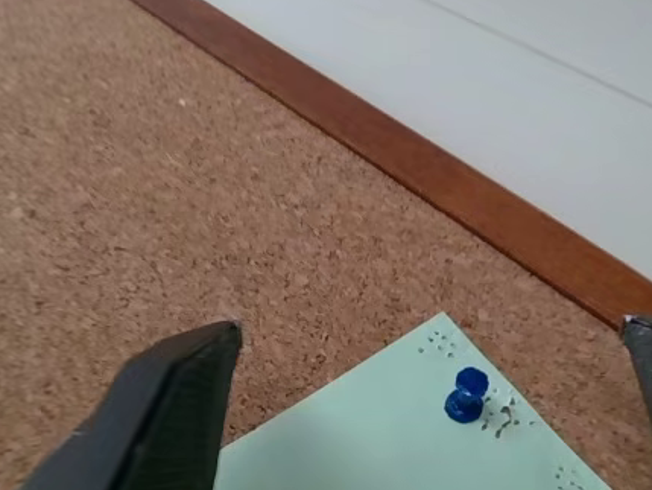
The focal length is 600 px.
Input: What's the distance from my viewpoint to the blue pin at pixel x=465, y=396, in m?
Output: 0.114 m.
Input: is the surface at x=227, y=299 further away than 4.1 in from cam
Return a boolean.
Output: True
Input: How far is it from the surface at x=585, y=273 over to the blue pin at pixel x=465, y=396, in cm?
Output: 4.9 cm.
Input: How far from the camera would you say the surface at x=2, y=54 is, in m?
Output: 0.206 m.
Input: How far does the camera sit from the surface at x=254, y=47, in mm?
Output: 203 mm.
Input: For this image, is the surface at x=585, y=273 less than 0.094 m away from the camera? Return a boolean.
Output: False
